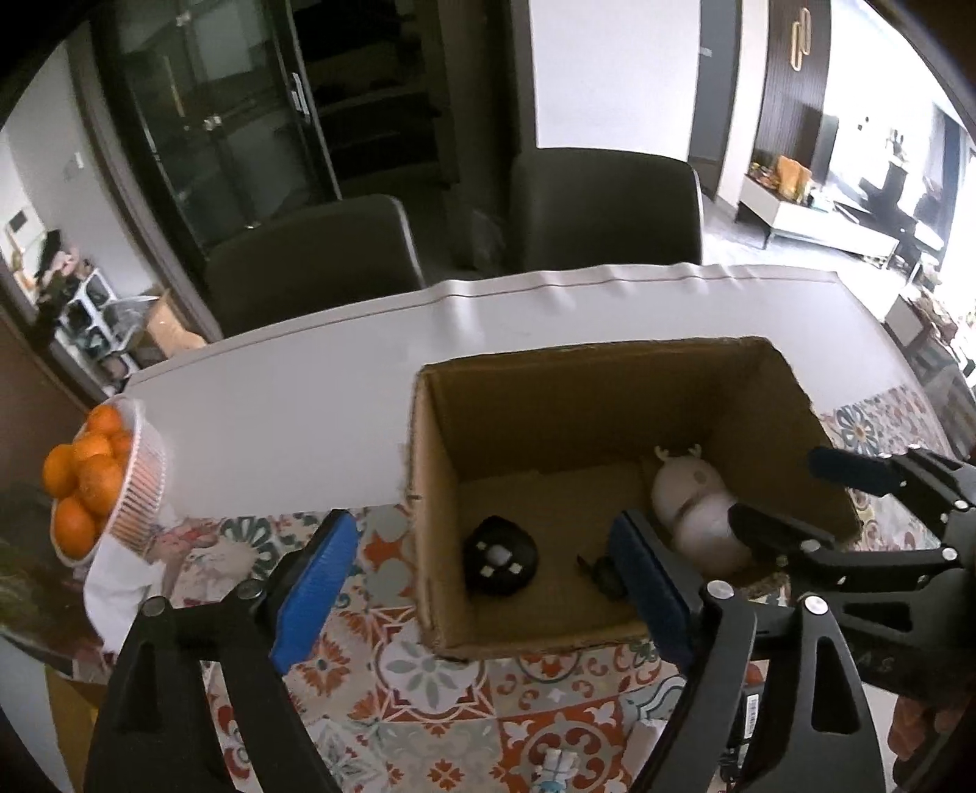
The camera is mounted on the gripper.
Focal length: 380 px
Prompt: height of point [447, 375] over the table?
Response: 14.8 cm

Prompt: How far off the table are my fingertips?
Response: 17.6 cm

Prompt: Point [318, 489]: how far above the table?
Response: 0.0 cm

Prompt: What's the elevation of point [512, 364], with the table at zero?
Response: 15.0 cm

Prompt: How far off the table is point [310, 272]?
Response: 3.7 cm

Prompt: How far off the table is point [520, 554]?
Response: 4.0 cm

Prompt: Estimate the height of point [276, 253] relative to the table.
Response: 7.7 cm

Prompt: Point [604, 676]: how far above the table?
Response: 0.0 cm

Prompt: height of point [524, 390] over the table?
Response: 12.9 cm

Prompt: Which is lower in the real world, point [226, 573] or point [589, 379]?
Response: Point [226, 573]

